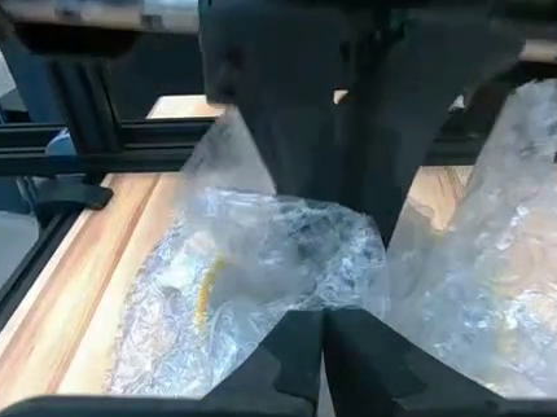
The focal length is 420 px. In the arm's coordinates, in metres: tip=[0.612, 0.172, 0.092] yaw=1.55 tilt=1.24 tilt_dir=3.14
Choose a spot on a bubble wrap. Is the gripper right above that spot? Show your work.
Bubble wrap: at (540, 298)
Going straight down, the gripper lands: below the picture
Error right in the picture ≈ 0.134 m
Error up in the picture ≈ 0.089 m
Picture right, in the arm's axes = (cos(yaw), sin(yaw)) = (cos(1.55), sin(1.55)) = (0.021, 1.000)
Picture up, in the arm's axes = (-sin(yaw), cos(yaw)) = (-1.000, 0.021)
Move = error right × picture right + error up × picture up = 0.134 × (0.021, 1.000) + 0.089 × (-1.000, 0.021) = (-0.086, 0.136) m
Target = tip + move = (0.612, 0.172) + (-0.086, 0.136) = (0.526, 0.308) m
Distance to move = √((-0.086)² + 0.136²) = 0.161 m
Lined up (within 0.02 m)? 0.161 ≥ 0.02, so no
